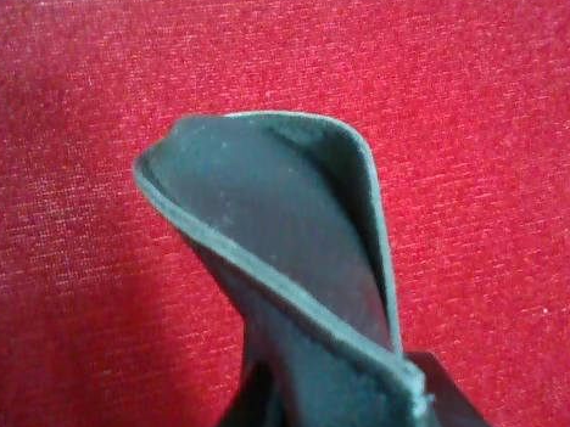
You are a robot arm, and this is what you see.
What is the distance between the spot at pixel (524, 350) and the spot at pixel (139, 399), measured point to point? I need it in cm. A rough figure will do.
11cm
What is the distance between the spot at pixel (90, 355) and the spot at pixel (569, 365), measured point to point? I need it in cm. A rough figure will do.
14cm
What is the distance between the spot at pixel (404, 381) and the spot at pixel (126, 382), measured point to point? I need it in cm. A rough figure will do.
12cm
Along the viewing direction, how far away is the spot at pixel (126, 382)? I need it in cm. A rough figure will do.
18cm
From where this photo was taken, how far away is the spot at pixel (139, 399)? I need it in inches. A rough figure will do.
7in
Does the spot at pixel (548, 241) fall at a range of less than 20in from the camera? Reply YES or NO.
YES
